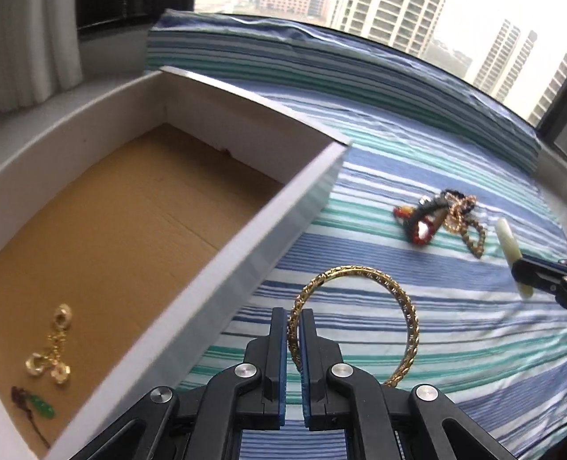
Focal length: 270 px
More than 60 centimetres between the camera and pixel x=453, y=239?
no

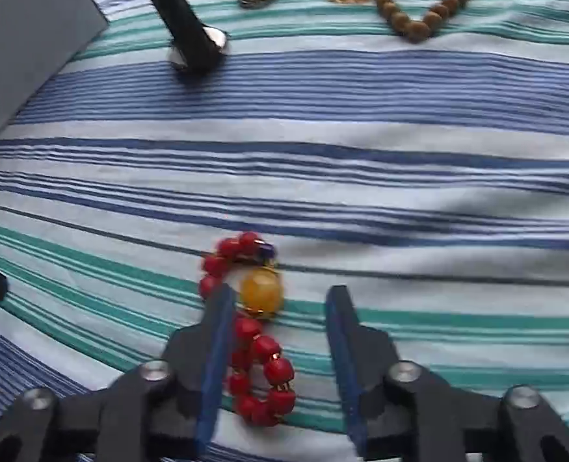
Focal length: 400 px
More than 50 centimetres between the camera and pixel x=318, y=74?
no

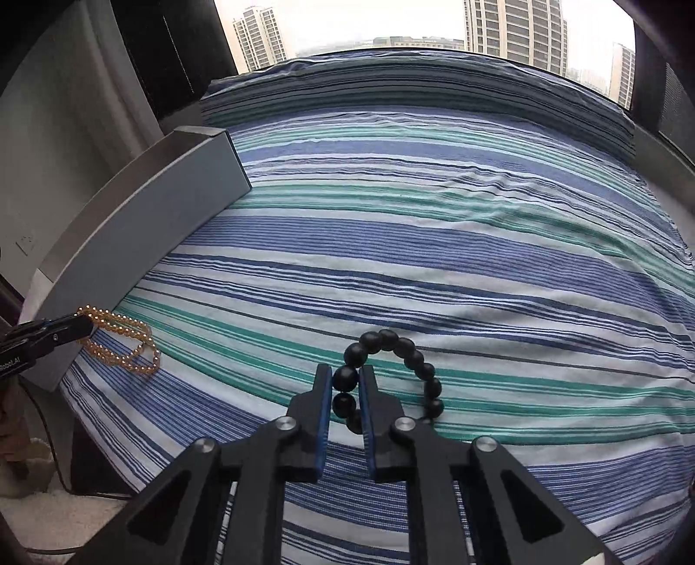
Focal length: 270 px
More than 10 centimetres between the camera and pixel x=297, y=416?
no

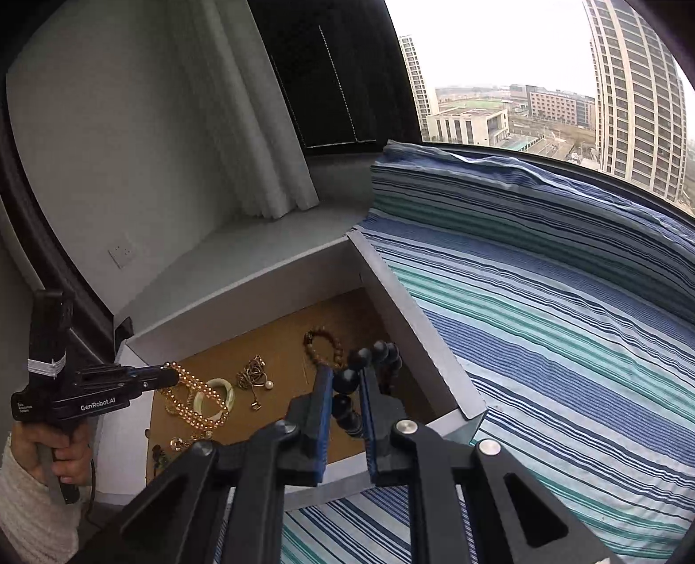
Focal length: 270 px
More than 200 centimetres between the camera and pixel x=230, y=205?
no

